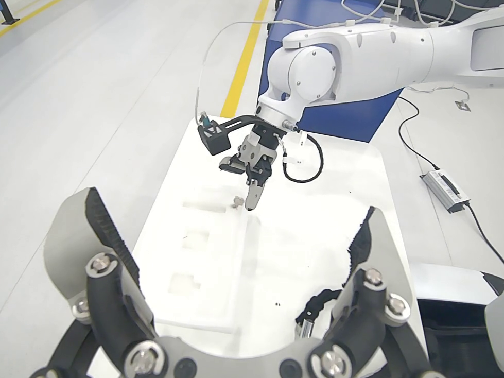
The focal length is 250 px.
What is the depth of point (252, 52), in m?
2.302
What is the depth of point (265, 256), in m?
0.525
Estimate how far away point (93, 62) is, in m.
2.019
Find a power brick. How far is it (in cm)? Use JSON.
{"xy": [446, 189], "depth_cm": 143.1}
